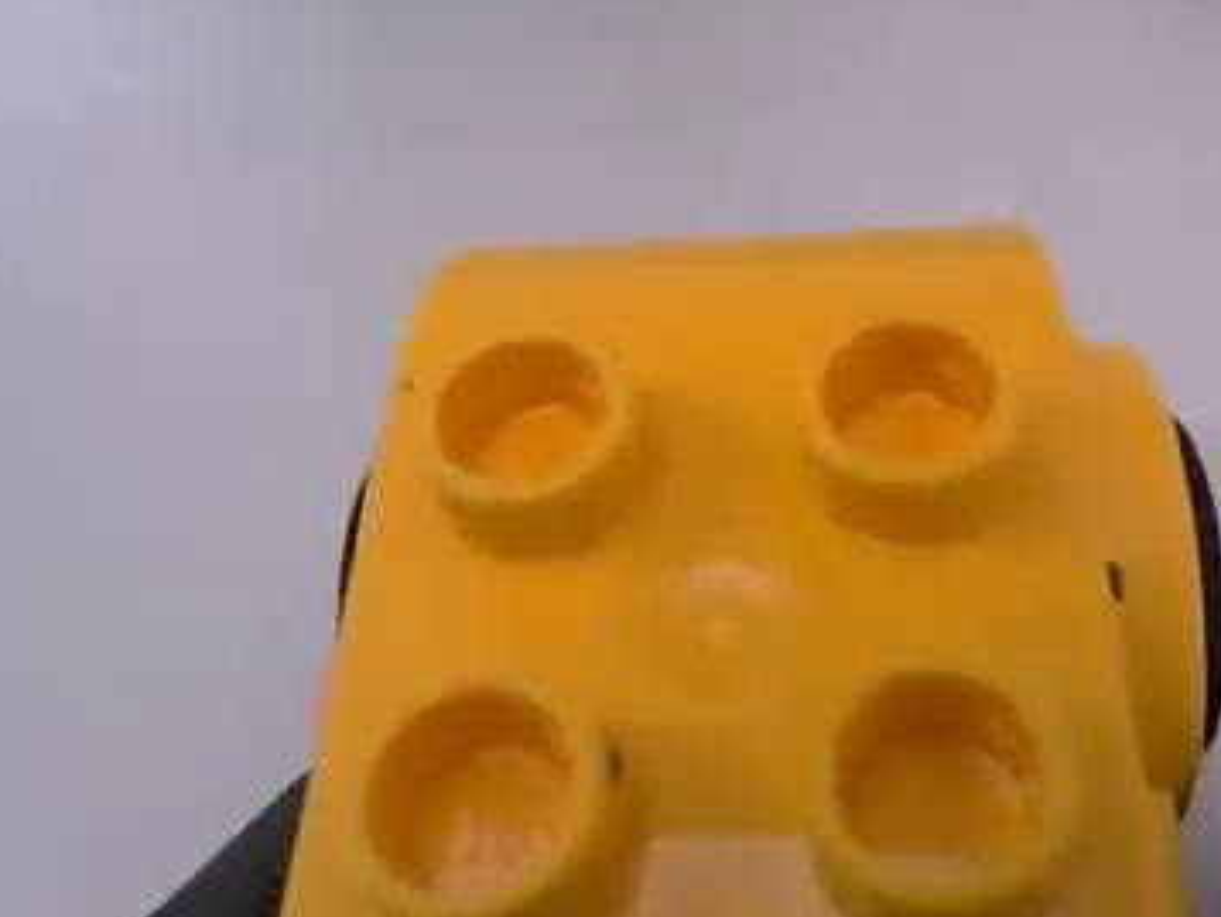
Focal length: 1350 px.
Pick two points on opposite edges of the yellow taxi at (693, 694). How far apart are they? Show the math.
Real size ≈ 5.0 cm
Edge pixels: (330, 694), (1209, 694)
Size in pixels = 1209 − 330 = 879 px
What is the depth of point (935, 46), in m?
0.160
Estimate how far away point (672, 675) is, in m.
0.066
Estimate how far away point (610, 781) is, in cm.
6.1
